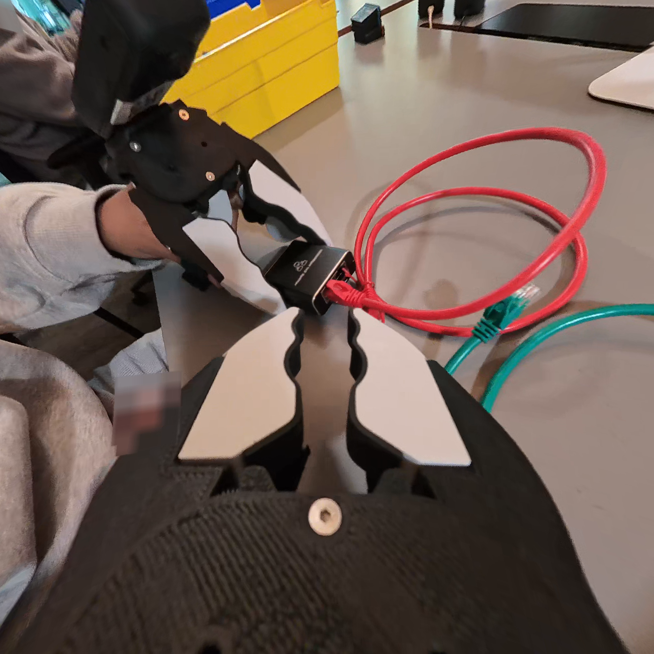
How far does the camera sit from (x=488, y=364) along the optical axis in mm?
166

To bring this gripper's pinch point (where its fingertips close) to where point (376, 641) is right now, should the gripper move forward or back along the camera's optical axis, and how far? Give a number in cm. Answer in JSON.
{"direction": "back", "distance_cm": 10.8}

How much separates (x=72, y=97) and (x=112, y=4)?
9.1 centimetres

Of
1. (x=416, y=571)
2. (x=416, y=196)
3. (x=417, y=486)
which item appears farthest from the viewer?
(x=416, y=196)

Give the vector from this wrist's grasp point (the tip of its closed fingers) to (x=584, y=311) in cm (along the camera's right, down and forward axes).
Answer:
(14.4, -0.1, 0.8)

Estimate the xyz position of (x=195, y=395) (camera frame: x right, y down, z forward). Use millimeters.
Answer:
(-38, 20, 80)

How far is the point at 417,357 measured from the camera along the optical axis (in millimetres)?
97

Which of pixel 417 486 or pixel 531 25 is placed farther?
pixel 531 25

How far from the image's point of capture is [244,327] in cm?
22.6

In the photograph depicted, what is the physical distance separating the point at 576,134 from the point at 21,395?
1.444ft

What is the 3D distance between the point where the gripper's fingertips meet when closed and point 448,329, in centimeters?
8.5

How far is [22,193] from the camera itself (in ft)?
0.731

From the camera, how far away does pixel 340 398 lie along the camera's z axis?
17.6cm

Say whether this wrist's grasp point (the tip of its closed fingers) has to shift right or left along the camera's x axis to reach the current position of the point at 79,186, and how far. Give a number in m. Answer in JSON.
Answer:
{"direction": "left", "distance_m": 0.735}

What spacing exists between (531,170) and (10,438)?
1.510 ft

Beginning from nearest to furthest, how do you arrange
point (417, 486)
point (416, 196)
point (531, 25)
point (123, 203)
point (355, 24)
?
point (417, 486) < point (123, 203) < point (416, 196) < point (531, 25) < point (355, 24)

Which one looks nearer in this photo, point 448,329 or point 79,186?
point 448,329

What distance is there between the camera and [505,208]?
9.01 inches

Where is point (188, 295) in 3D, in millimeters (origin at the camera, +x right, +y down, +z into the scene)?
(-133, -30, 263)

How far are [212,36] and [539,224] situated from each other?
59.6 cm

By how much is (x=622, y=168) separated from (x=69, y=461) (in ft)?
1.665

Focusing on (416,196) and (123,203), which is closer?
(123,203)

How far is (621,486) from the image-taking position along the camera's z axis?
124mm

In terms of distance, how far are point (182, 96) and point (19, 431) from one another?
0.385 metres

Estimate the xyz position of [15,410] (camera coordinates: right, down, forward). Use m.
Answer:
(-0.235, 0.063, 0.207)

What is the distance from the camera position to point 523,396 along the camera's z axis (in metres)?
0.153

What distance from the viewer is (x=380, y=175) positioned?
29.4cm
